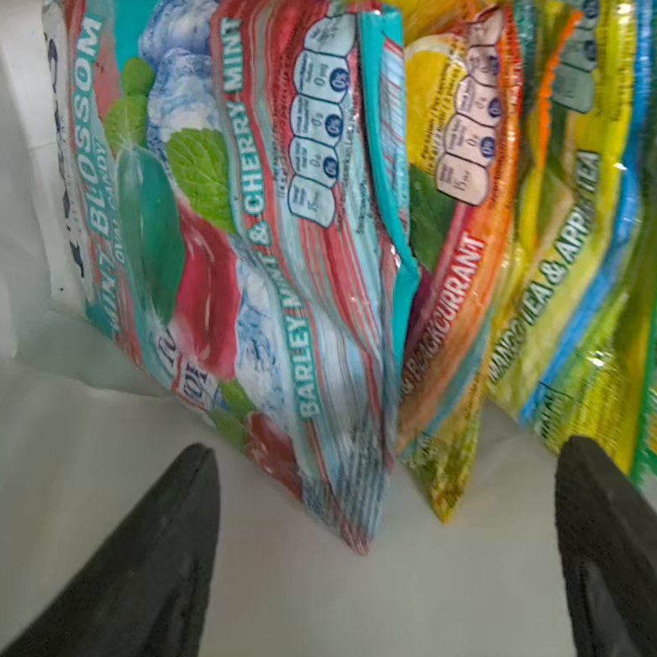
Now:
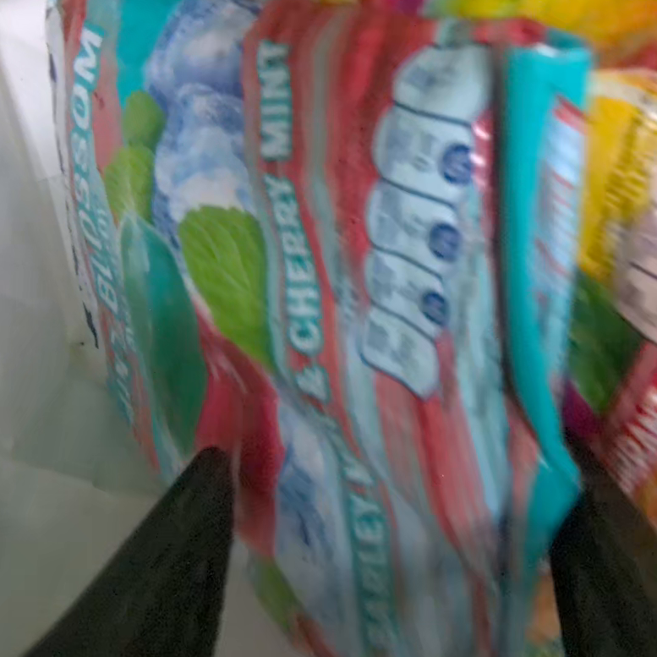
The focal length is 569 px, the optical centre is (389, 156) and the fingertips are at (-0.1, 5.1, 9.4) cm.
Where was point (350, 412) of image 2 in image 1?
[284, 249]
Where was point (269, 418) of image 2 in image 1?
[230, 274]
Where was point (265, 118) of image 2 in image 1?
[226, 66]
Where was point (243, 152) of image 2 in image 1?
[212, 90]
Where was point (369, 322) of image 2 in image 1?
[293, 187]
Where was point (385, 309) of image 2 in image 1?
[302, 176]
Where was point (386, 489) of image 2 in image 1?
[309, 303]
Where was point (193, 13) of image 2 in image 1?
[173, 3]
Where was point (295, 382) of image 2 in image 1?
[248, 237]
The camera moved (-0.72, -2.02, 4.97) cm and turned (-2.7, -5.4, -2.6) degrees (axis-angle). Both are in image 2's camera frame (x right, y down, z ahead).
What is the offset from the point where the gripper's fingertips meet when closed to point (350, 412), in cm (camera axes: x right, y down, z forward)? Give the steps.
Match in image 1: (284, 249)
Lens distortion: small
With the camera's turn undone = (284, 249) rotated by (2.7, 5.4, 2.6) degrees = (336, 217)
Disparity in y = 217 − 412 = -195 px
Pixels from centre = 217 − 156 = 61 px
Depth = (focal length × move down − pixels from centre × move ahead) / disparity = (569 × (-2.02) − 61 × 4.97) / (-195) = (-1149.38 − 303.17) / (-195) = -1452.55 / (-195) = 7.4 cm
Right of the camera ≈ -0.5 cm
Down from the camera ≈ 3.1 cm
From the fingertips = (right, down, depth) − fingertips = (-0.5, 3.1, 7.4) − (-0.1, 5.1, 9.4) = (-0.4, -2.0, -2.0) cm
Is that point where the fingertips would close? no
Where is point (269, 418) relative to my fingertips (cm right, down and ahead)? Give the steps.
Match in image 1: (230, 274)
Lens distortion: small
With the camera's turn undone = (230, 274) rotated by (2.7, 5.4, 2.6) degrees = (283, 238)
Disparity in y = 238 − 418 = -180 px
Pixels from centre = 238 − 156 = 82 px
Depth = (focal length × move down − pixels from centre × move ahead) / disparity = (569 × (-2.02) − 82 × 4.97) / (-180) = (-1149.38 − 407.54) / (-180) = -1556.92 / (-180) = 8.6 cm
Right of the camera ≈ -1.8 cm
Down from the camera ≈ 3.7 cm
From the fingertips = (right, down, depth) − fingertips = (-1.8, 3.7, 8.6) − (-0.1, 5.1, 9.4) = (-1.7, -1.4, -0.8) cm
Is that point where the fingertips would close? maybe
